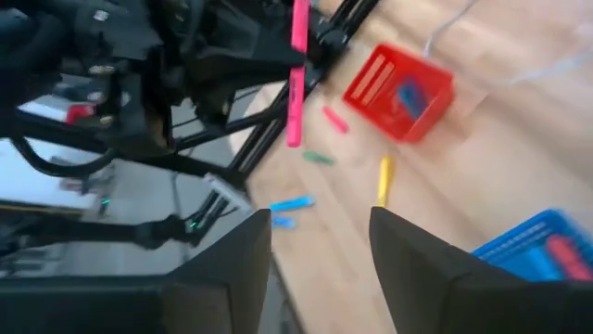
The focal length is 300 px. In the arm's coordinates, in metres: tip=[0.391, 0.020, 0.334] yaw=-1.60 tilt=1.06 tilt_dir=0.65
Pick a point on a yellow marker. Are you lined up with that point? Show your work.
Yellow marker: at (385, 162)
Spot straight below the gripper: (534, 266)
Error right in the picture ~ -0.157 m
Error up in the picture ~ 0.169 m
Picture right, in the arm's axes = (cos(yaw), sin(yaw)) = (cos(-1.60), sin(-1.60)) = (-0.029, -1.000)
Picture up, in the arm's axes = (-sin(yaw), cos(yaw)) = (1.000, -0.029)
Move = error right * picture right + error up * picture up = -0.157 * (-0.029, -1.000) + 0.169 * (1.000, -0.029) = (0.174, 0.152) m
New position = tip + move = (0.391, 0.020) + (0.174, 0.152) = (0.565, 0.172) m
Distance to move = sqrt(0.174**2 + 0.152**2) = 0.231 m
Lined up (within 0.02 m)? 0.231 >= 0.02, so no
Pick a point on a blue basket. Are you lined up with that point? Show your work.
Blue basket: at (507, 251)
Spot straight below the gripper: (534, 266)
Error right in the picture ~ -0.018 m
Error up in the picture ~ 0.016 m
Picture right, in the arm's axes = (cos(yaw), sin(yaw)) = (cos(-1.60), sin(-1.60)) = (-0.029, -1.000)
Picture up, in the arm's axes = (-sin(yaw), cos(yaw)) = (1.000, -0.029)
Move = error right * picture right + error up * picture up = -0.018 * (-0.029, -1.000) + 0.016 * (1.000, -0.029) = (0.017, 0.018) m
New position = tip + move = (0.391, 0.020) + (0.017, 0.018) = (0.408, 0.038) m
Distance to move = sqrt(0.017**2 + 0.018**2) = 0.025 m
Lined up (within 0.02 m)? 0.025 >= 0.02, so no
